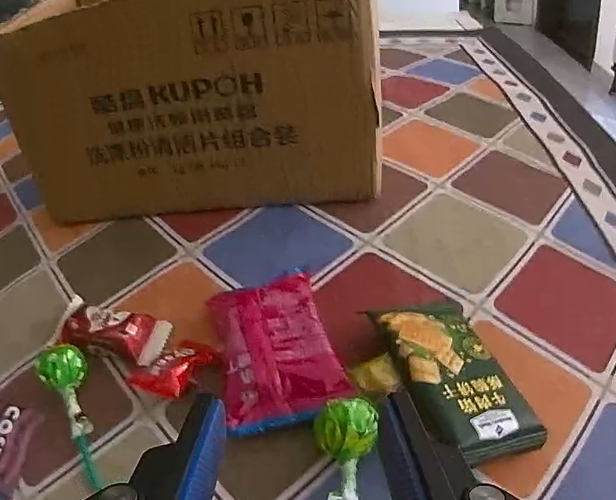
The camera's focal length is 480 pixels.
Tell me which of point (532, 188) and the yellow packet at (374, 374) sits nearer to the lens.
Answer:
the yellow packet at (374, 374)
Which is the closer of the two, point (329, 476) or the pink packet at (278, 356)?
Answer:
Going with point (329, 476).
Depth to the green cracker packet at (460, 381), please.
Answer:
The green cracker packet at (460, 381) sits about 17.9cm away.
